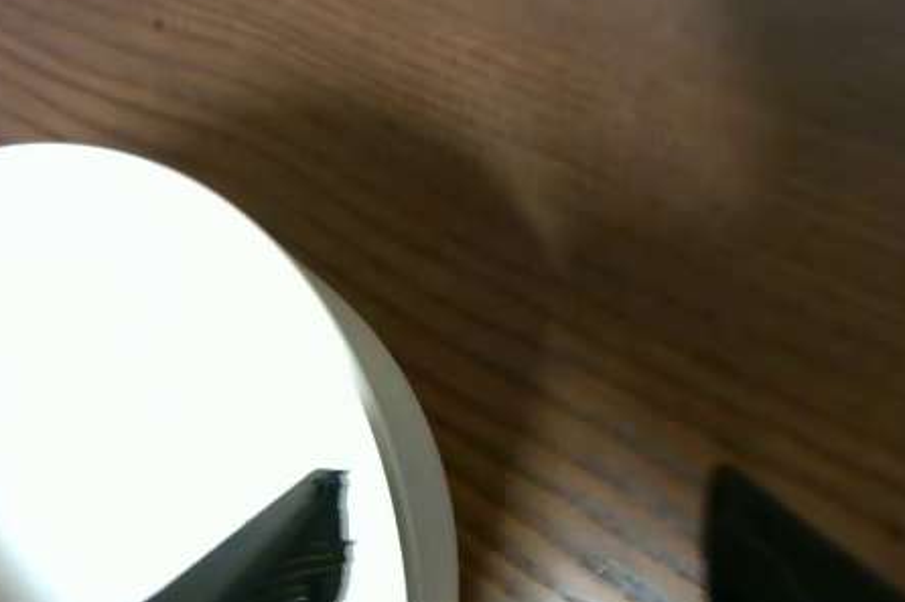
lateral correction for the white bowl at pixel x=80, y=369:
Left
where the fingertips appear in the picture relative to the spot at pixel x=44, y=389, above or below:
Below
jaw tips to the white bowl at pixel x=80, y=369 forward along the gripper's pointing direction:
3 inches
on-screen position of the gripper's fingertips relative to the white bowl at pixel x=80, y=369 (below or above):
Below
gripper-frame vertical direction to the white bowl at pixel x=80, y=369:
Down
